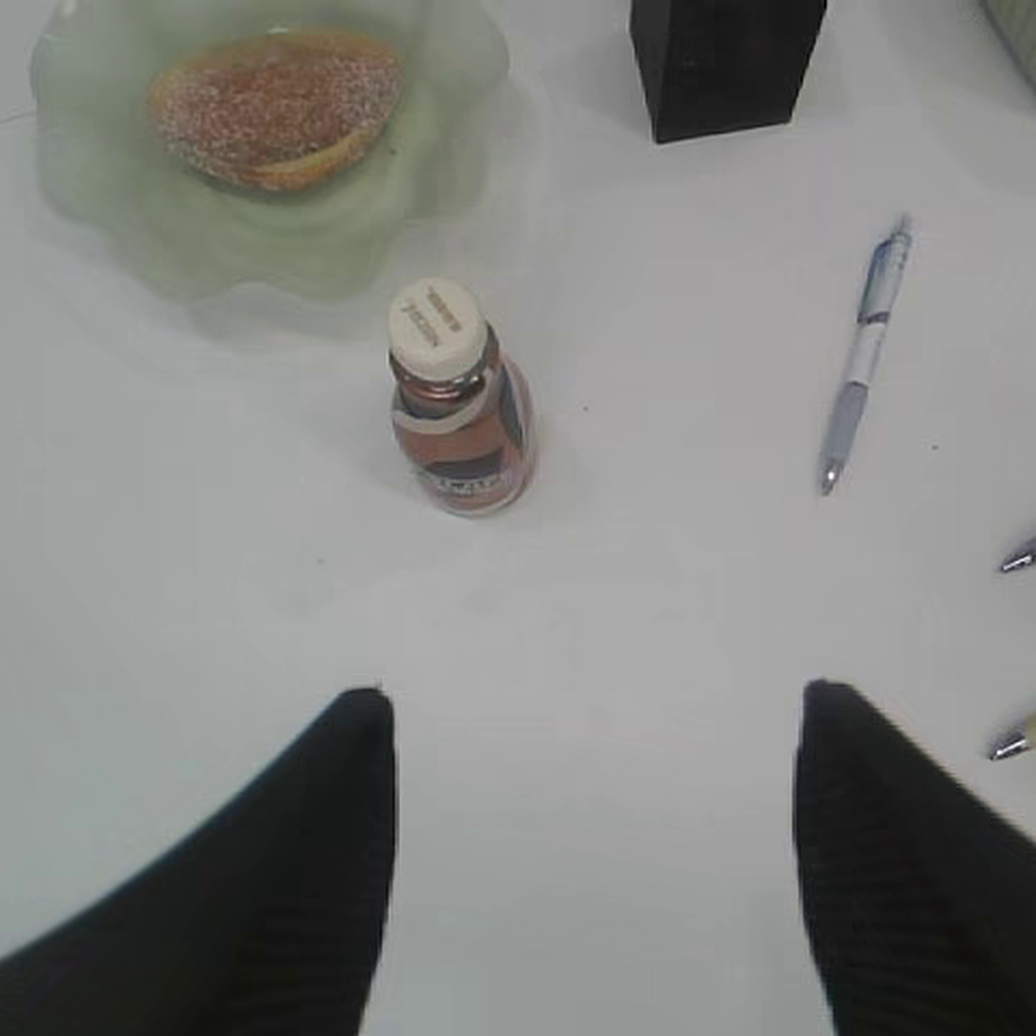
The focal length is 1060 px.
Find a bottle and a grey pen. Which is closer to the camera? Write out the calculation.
Bottle: pixel (462, 409), depth ≈ 37.8 cm
Grey pen: pixel (890, 257), depth ≈ 52.0 cm
Comparison: 37.8 < 52.0
Closer: bottle
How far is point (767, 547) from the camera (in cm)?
49.1
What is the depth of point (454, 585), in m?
0.486
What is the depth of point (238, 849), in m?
0.084
